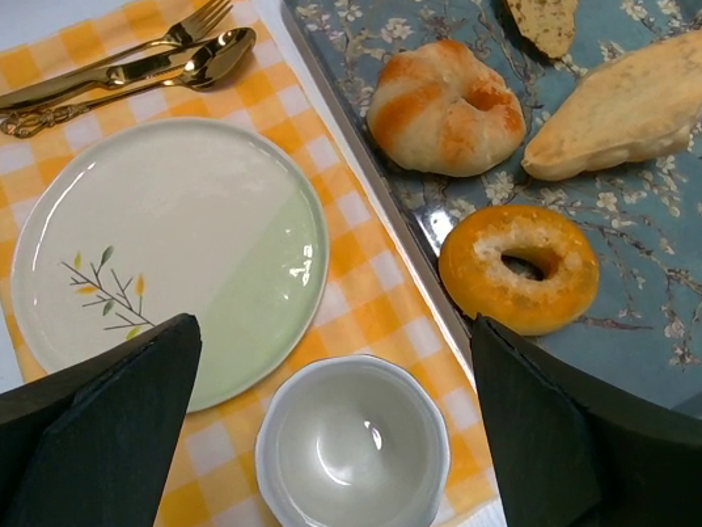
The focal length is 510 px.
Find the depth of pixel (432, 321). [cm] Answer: Looks like 33.3 centimetres.
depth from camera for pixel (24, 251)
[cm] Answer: It's roughly 35.0 centimetres from the lens.
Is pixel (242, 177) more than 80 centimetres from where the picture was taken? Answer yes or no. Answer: No.
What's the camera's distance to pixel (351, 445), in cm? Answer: 30.7 centimetres or so.
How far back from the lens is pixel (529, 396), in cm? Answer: About 10.5 centimetres from the camera.
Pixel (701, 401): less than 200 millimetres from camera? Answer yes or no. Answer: No.
